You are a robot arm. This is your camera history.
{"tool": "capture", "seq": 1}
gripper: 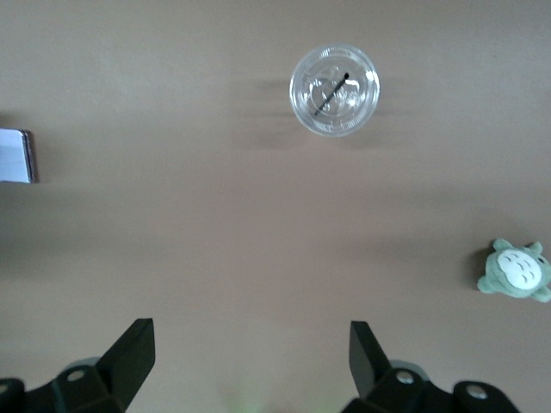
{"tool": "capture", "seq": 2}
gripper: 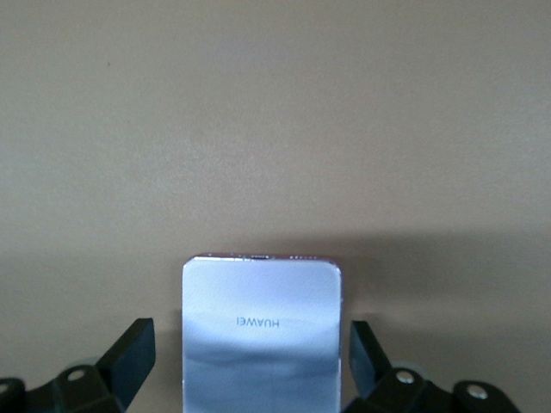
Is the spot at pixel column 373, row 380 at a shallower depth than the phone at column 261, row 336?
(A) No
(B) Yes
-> B
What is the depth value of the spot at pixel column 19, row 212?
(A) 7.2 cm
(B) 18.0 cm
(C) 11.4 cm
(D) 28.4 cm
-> B
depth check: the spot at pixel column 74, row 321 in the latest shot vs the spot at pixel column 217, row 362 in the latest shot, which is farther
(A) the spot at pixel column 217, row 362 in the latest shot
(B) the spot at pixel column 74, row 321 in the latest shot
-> B
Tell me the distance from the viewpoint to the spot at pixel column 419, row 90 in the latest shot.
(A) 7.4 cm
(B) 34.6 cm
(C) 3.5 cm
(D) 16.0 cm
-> D
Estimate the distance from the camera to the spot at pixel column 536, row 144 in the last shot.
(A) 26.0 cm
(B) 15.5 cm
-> B
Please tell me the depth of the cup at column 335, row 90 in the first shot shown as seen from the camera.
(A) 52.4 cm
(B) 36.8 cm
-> B
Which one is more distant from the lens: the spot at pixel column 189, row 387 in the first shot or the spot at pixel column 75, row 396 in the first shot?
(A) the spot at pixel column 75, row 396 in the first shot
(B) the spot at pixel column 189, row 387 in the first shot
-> B
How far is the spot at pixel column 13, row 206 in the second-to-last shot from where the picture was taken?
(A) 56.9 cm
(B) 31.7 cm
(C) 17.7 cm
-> A
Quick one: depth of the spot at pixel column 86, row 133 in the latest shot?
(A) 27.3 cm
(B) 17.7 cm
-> B
